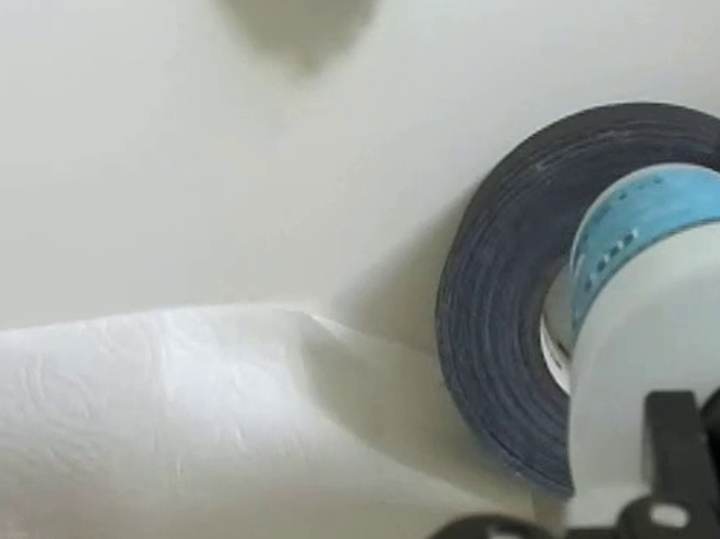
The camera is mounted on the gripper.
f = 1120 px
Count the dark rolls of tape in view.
There is one dark roll of tape.
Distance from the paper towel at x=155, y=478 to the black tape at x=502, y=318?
17 centimetres.
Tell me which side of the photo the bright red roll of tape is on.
The roll of tape is on the right side, but it is black or dark blue rather than bright red.
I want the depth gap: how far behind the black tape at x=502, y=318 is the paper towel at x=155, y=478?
7 centimetres.
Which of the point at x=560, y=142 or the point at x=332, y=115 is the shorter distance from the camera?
The point at x=560, y=142.
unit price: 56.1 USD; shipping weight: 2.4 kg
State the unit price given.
56.1 USD
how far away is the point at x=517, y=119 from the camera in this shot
44 centimetres.
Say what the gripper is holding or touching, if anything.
It isn't clear whether the gripper is holding anything, though a pale rounded object with a blue band is right by it, in front of the dark roll.
